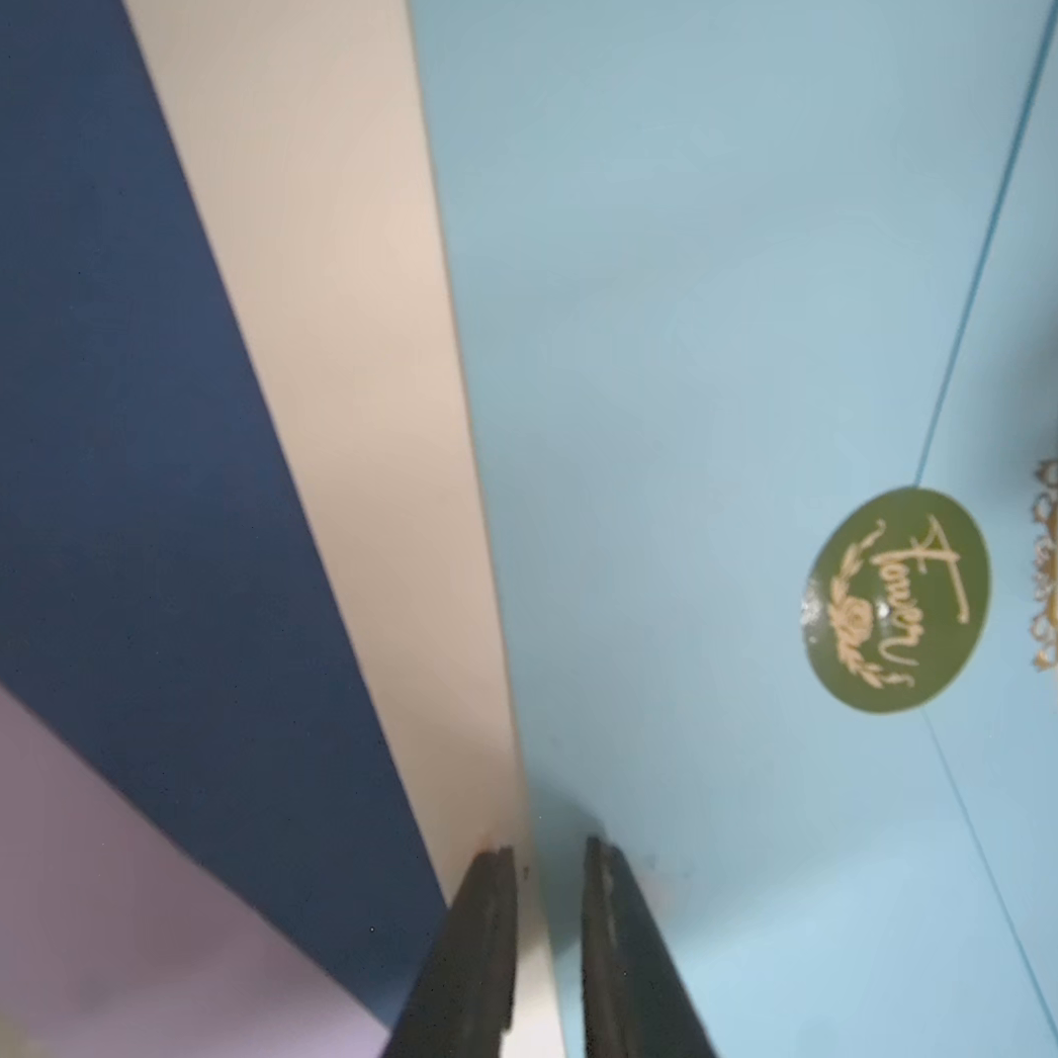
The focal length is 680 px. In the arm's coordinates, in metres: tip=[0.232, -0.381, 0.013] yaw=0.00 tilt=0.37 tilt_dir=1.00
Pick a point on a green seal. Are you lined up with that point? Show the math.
Green seal: at (899, 579)
Where the gripper would land: (550, 849)
Gap right in the image ≈ 0.053 m
Gap up in the image ≈ 0.035 m
Image right, in the arm's axes = (cos(yaw), sin(yaw)) = (cos(0.00), sin(0.00)) = (1.000, 0.000)
Image up, in the arm's axes = (-sin(yaw), cos(yaw)) = (0.000, 1.000)
Move = gap right * image right + gap up * image up = 0.053 * (1.000, 0.000) + 0.035 * (0.000, 1.000) = (0.053, 0.035) m
New position = tip + move = (0.232, -0.381) + (0.053, 0.035) = (0.285, -0.346) m
Length of the move = sqrt(0.053^2 + 0.035^2) = 0.064 m
Lined up (within 0.02 m)? 0.064 >= 0.02, so no
